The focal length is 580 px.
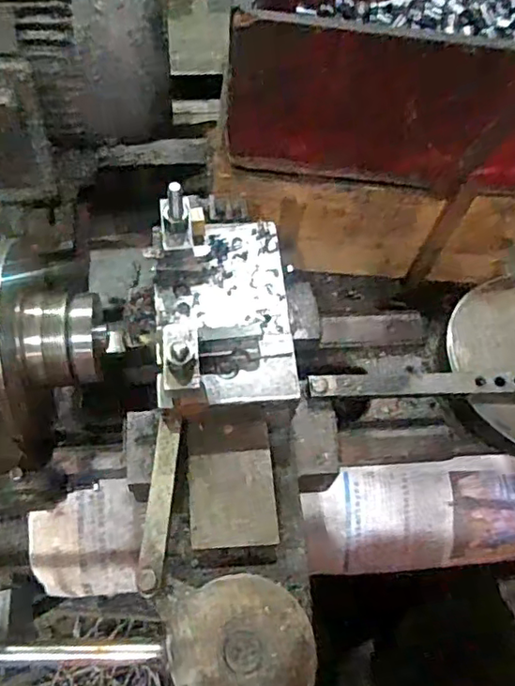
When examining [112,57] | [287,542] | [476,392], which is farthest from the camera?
[112,57]

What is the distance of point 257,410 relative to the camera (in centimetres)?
48.6

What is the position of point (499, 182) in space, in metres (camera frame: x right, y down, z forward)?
(0.241, -0.160, 0.612)

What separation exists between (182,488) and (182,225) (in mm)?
214

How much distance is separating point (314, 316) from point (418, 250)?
21.7 centimetres

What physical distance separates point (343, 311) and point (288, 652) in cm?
45.1

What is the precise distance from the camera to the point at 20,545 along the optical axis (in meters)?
0.593

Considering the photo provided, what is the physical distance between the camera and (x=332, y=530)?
58.5cm

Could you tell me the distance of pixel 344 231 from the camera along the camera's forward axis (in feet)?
2.296

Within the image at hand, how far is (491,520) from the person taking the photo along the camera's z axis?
598 millimetres

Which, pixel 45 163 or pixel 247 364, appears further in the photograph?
pixel 45 163

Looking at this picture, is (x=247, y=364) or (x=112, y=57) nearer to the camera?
(x=247, y=364)

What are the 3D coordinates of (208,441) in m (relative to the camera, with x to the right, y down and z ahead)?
(-0.041, 0.082, 0.477)

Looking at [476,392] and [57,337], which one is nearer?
[57,337]

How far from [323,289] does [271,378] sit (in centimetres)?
31.3

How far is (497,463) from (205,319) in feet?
1.107

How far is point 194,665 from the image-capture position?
1.278 feet

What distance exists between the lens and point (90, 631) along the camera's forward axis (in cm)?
115.8

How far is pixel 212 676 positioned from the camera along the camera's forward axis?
0.387m

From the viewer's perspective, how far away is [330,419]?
51.5 cm

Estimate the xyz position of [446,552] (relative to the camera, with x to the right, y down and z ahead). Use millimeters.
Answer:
(189, 212, 594)

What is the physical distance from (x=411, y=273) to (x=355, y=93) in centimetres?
25.6

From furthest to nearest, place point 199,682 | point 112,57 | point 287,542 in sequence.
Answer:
point 112,57 → point 287,542 → point 199,682
